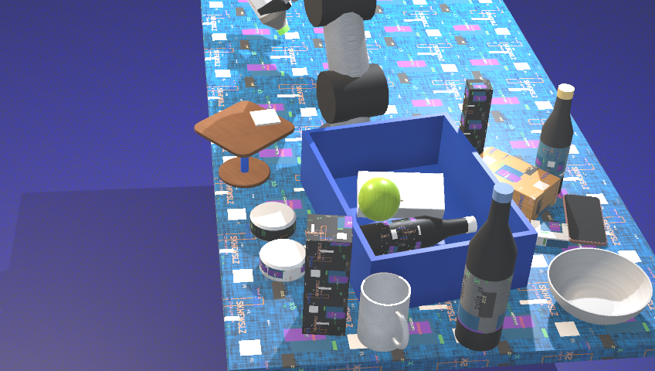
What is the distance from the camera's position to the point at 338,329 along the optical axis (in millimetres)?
1714

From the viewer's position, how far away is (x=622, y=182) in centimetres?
325.3

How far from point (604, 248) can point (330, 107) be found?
0.59 meters

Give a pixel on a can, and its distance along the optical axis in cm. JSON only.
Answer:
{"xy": [283, 260], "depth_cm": 181.9}

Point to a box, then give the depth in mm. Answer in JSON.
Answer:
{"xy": [551, 233], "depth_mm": 1938}

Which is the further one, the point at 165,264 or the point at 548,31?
the point at 548,31

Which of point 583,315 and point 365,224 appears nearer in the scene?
point 583,315

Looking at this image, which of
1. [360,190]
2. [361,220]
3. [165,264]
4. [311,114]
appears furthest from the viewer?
[165,264]

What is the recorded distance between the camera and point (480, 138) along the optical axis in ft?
6.77

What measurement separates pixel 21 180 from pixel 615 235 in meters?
1.85

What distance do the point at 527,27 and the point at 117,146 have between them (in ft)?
5.64

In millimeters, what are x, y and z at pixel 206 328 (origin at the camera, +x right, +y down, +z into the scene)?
(-305, 361, 2639)

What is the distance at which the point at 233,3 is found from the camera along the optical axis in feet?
8.85

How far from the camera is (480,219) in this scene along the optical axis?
1.97m

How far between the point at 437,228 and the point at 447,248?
15.7cm

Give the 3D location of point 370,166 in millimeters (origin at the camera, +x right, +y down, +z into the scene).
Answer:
(86, -38, 2090)

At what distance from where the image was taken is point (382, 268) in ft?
5.62

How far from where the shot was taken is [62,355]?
2540 millimetres

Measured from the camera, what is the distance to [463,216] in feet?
6.56
